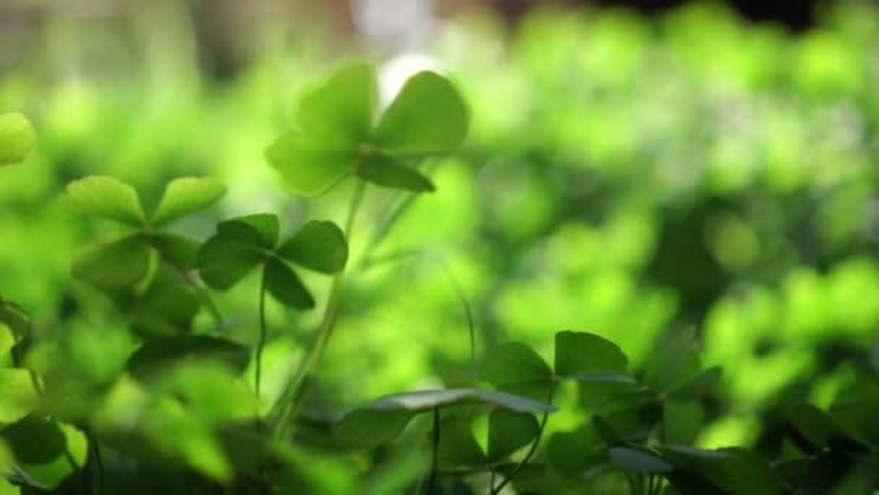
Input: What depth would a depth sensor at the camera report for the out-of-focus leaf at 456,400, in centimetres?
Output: 21.6cm
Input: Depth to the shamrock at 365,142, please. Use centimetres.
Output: 25.7cm
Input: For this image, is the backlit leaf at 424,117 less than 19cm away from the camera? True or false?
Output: False
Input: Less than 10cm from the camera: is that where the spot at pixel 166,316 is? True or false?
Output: False
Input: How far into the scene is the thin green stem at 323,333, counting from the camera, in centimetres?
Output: 26.4cm
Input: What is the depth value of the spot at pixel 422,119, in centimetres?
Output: 25.4cm
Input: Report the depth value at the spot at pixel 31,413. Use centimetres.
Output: 23.6cm
